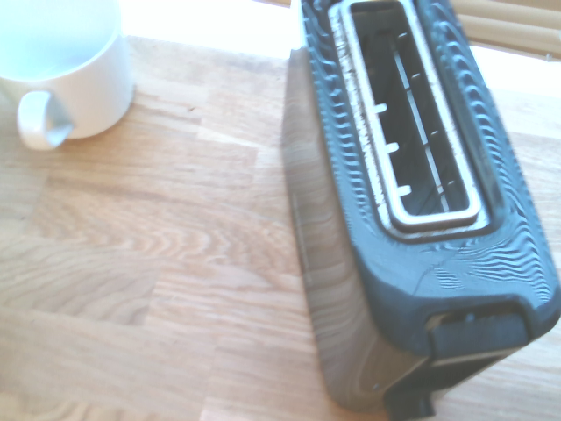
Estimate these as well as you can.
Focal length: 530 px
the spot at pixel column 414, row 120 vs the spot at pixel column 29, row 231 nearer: spot at pixel column 414, row 120
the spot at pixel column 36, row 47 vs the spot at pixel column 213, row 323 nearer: spot at pixel column 213, row 323
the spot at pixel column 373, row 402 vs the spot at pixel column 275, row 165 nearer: spot at pixel column 373, row 402
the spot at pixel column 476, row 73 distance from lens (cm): 26.0
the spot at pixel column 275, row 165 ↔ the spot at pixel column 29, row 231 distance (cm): 18.3
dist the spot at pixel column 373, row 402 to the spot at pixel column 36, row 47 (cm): 36.1
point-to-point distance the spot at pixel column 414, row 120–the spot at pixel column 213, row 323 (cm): 18.5
